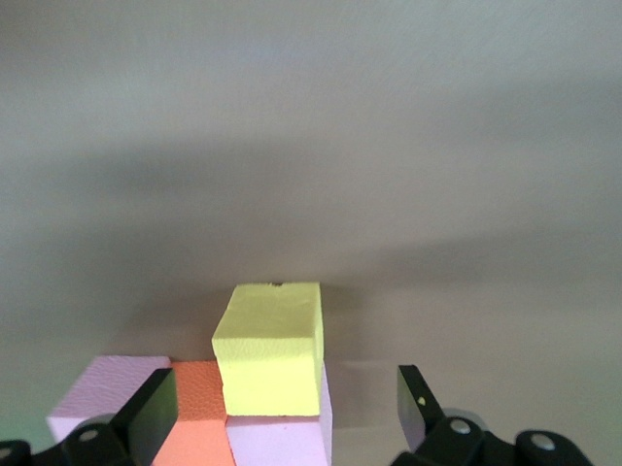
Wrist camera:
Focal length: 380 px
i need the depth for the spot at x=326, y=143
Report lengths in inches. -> 8.9 in or so.
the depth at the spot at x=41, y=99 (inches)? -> Roughly 8.9 in.
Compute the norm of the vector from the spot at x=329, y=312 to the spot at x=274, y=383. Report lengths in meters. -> About 0.071 m apart.
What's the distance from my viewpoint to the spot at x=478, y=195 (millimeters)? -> It's about 232 mm away.
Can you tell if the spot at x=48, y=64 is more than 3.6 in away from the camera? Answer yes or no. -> Yes.
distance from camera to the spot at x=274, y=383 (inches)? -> About 8.6 in.
